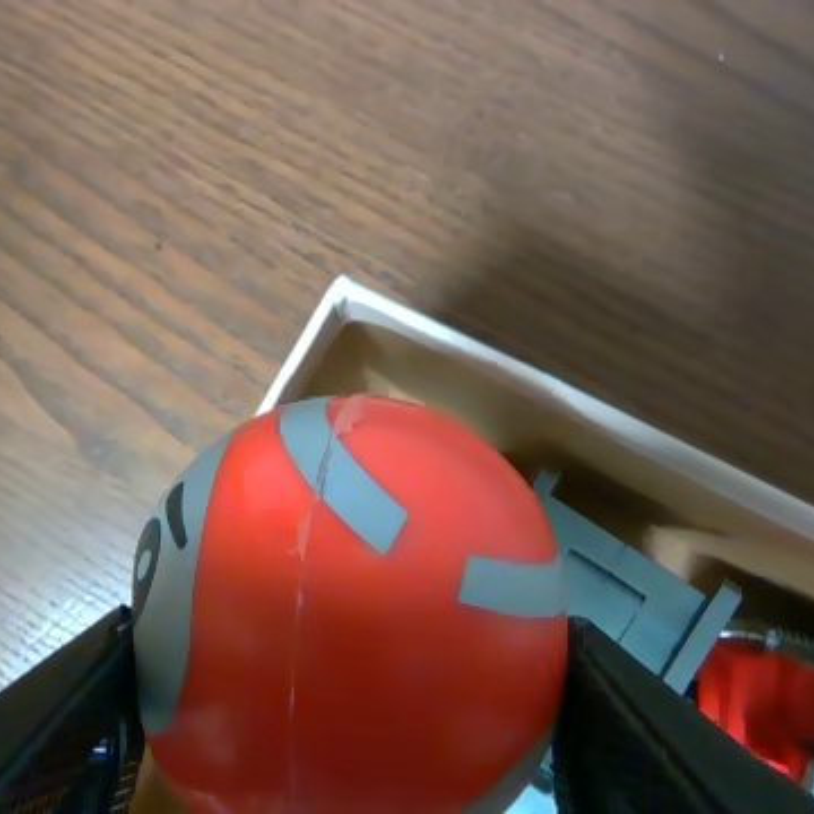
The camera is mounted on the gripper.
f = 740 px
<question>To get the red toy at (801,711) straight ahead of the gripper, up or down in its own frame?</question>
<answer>Down.</answer>
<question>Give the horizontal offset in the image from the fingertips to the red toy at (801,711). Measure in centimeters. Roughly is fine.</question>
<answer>10 centimeters right.</answer>
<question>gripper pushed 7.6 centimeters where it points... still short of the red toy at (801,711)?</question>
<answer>No.</answer>
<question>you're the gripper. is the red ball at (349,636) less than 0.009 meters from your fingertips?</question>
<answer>No.</answer>
